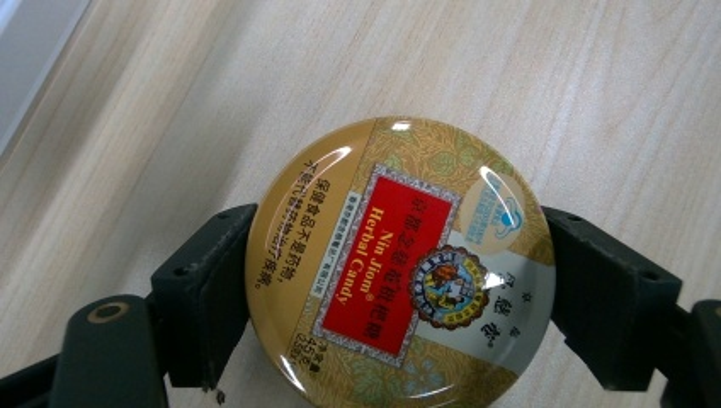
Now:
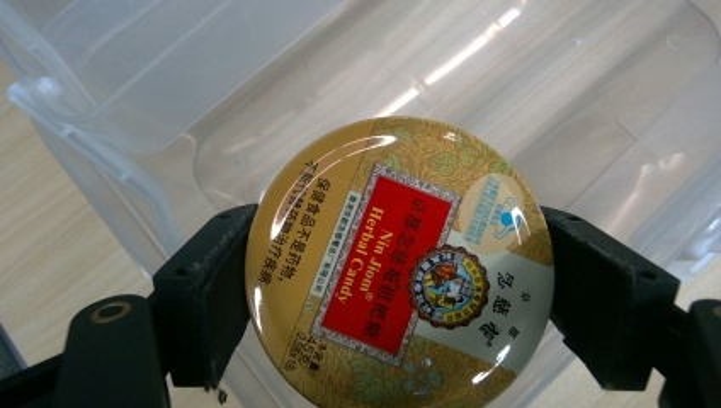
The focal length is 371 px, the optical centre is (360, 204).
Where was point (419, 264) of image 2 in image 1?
moved
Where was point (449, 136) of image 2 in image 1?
moved
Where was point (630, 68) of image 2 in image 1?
out of view
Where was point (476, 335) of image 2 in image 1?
moved
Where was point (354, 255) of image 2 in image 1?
moved
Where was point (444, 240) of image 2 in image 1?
moved
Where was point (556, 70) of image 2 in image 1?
out of view
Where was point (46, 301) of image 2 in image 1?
out of view
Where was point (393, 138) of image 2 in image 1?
moved
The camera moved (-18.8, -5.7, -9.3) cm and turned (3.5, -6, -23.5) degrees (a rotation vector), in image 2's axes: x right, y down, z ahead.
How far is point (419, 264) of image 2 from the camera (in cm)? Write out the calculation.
Match in image 1: it moved, so can't triangulate
Estimated depth ≈ 7.7 cm
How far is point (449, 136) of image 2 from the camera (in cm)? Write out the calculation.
Match in image 1: it moved, so can't triangulate
Estimated depth ≈ 8.1 cm
